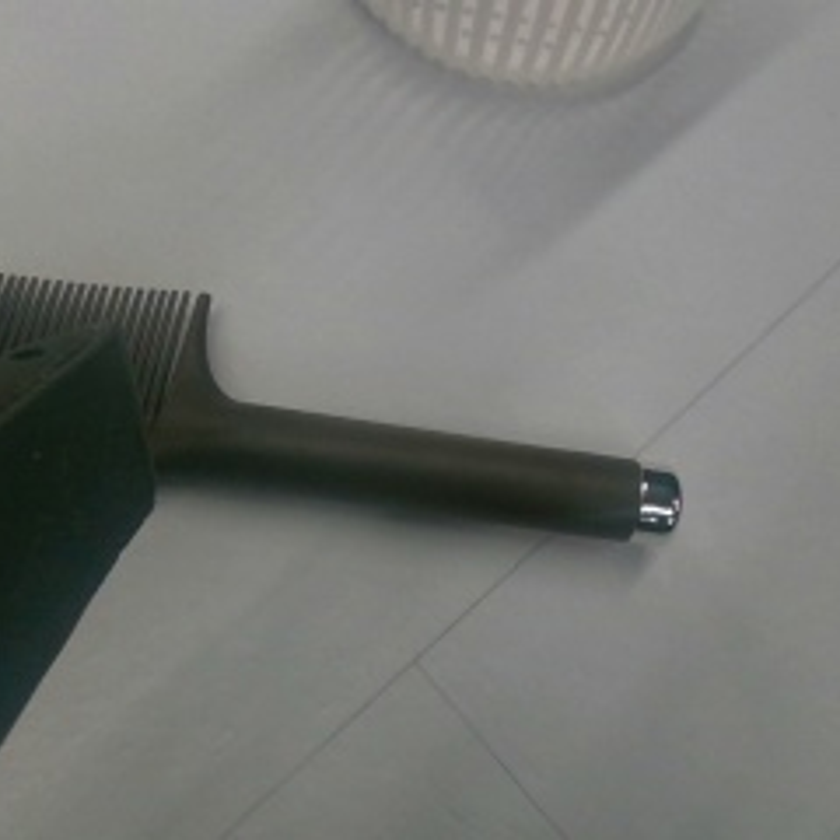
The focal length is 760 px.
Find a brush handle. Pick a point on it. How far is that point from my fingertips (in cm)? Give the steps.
Where the fingertips would meet: at (509, 387), depth ~ 10.8 cm
Brush handle: at (250, 446), depth ~ 16.4 cm
Forward = object depth - fingertip depth = 16.4 - 10.8 = 5.6 cm
Right of the fingertips ~ -5.4 cm
Down from the fingertips ~ 1.0 cm
Total distance = sqrt(forward**2 + right**2 + down**2) = sqrt(5.6**2 + (-5.4)**2 + 1.0**2) = 7.8 cm
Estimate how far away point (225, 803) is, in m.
0.153
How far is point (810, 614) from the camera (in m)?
0.185
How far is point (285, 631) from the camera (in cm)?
16.5
